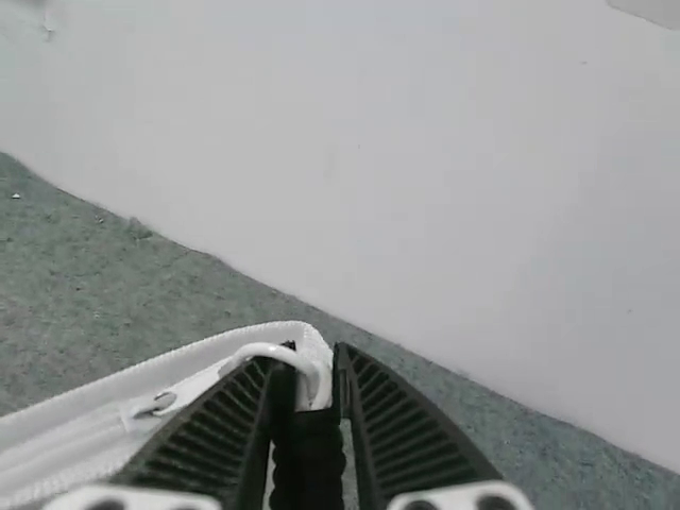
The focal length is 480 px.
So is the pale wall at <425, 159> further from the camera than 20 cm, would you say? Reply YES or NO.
YES
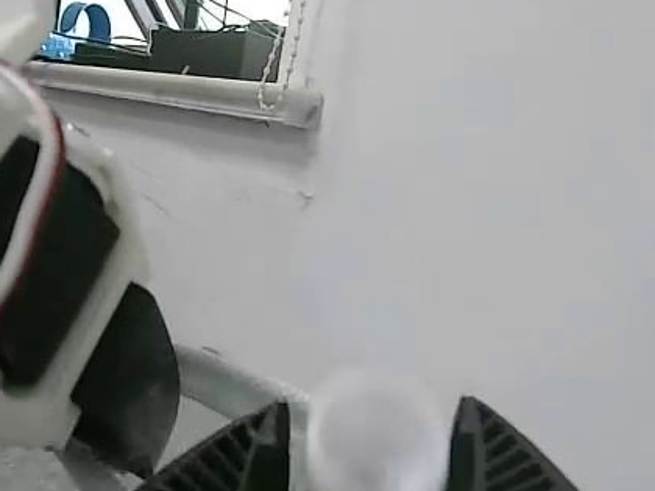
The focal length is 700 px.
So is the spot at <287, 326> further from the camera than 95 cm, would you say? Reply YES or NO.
NO
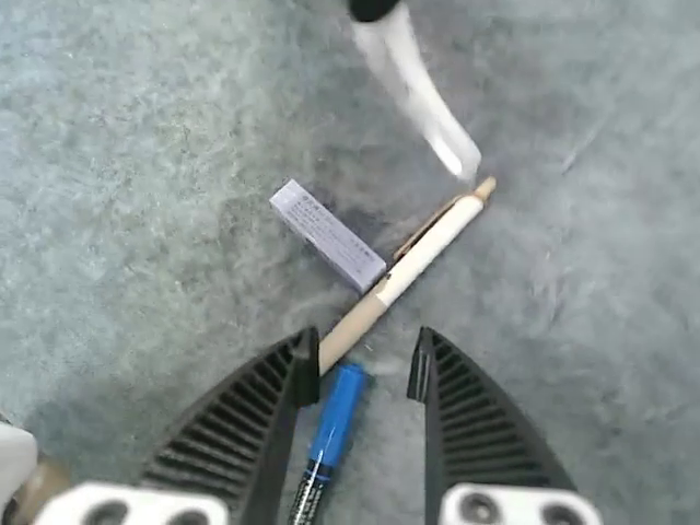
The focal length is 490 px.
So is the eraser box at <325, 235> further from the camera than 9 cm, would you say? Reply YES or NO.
YES
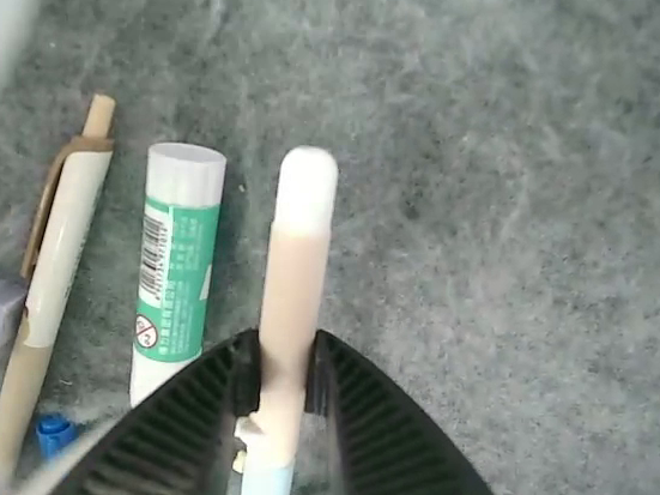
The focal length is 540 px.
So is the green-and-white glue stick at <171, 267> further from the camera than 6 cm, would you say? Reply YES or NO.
YES
